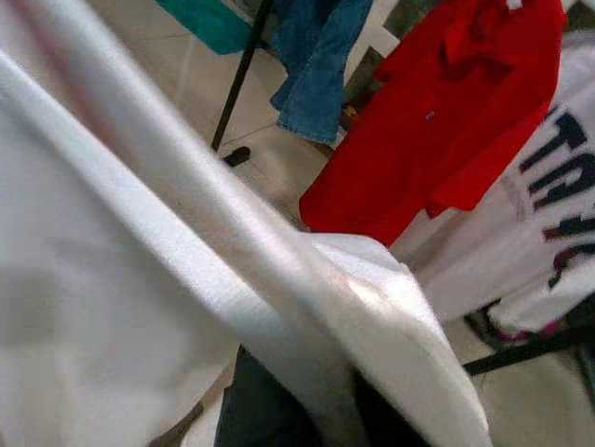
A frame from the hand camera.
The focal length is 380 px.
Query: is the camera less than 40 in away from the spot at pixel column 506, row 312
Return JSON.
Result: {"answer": true}
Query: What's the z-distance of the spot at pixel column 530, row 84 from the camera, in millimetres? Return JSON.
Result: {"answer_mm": 466}
